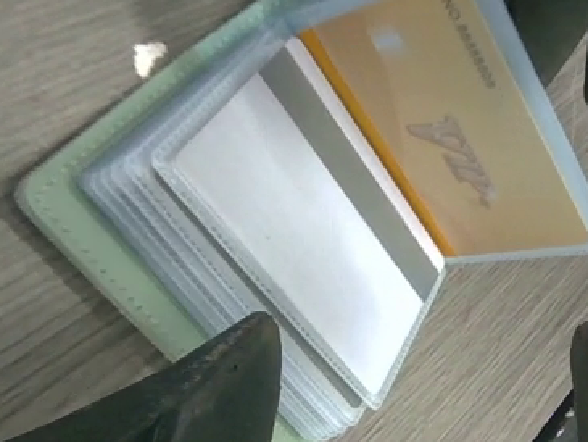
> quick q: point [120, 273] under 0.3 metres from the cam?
Yes.
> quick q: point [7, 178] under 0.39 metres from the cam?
Yes.
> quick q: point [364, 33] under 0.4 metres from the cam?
Yes.
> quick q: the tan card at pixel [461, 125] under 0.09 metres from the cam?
No.
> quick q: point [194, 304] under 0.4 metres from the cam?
Yes.
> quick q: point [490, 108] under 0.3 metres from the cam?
Yes.
